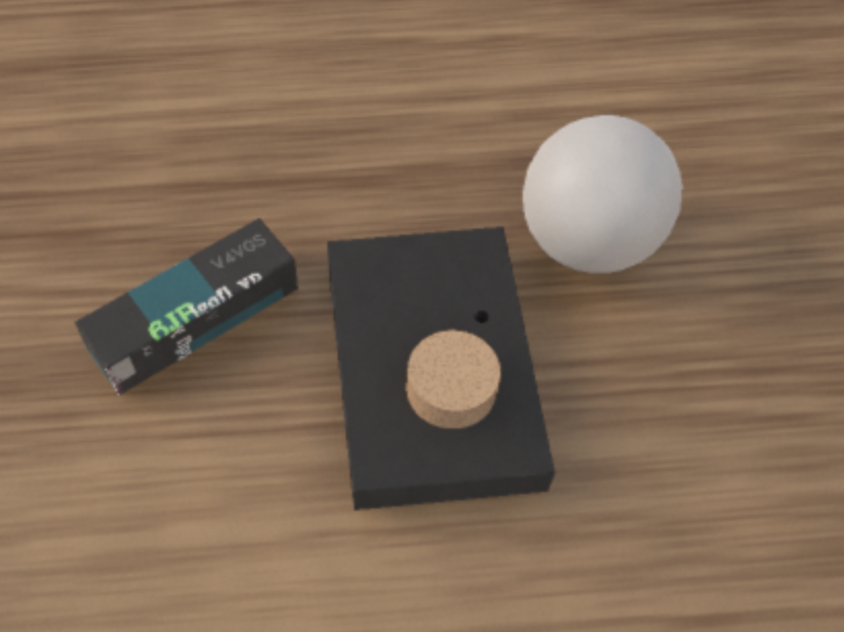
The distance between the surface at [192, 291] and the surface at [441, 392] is 0.10 meters.
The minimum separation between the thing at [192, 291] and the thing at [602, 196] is 0.09 meters.
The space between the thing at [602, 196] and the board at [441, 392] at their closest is 0.01 meters.
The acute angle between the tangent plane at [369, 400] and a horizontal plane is 0 degrees.
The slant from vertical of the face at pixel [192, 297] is 90 degrees.
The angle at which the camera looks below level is 57 degrees.
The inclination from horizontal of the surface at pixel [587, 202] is 49 degrees.
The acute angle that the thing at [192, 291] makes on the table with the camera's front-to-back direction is 48 degrees.
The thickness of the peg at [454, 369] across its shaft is 0.03 meters.
